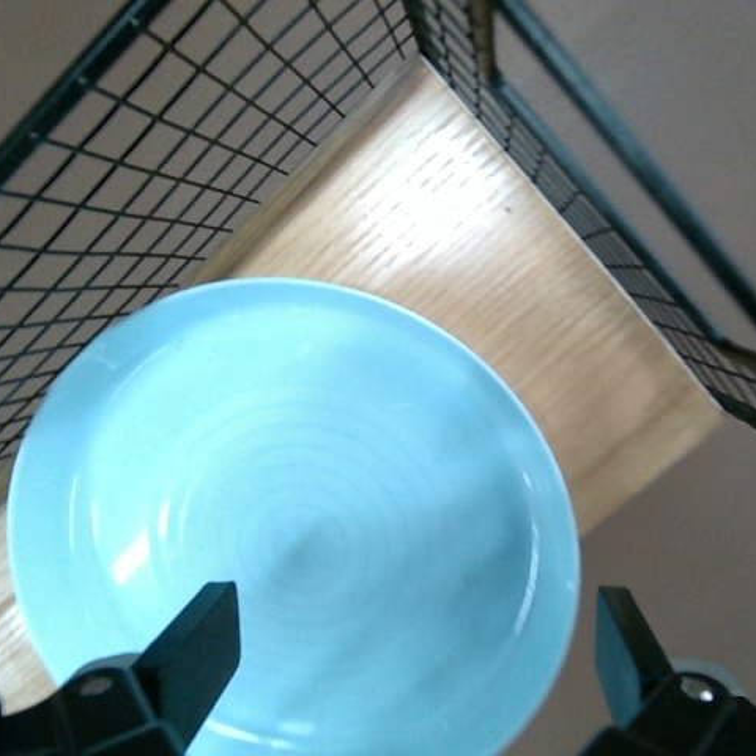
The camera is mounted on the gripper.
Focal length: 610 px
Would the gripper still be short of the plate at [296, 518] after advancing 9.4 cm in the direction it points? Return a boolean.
False
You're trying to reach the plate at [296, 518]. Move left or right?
Left
